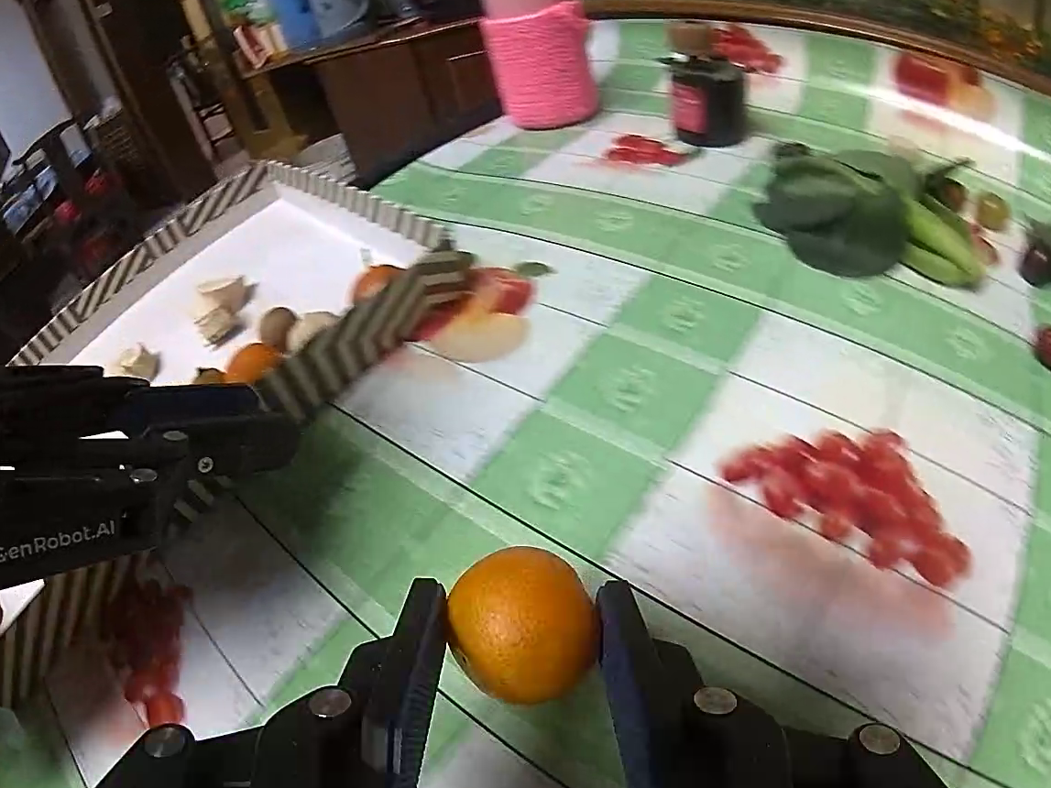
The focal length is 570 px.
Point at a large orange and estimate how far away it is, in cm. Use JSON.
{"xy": [525, 628], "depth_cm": 10.4}
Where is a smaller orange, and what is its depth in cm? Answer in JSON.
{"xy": [377, 276], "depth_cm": 24.5}
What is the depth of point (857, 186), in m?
0.23
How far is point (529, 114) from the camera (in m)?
0.39
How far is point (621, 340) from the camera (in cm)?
23.1
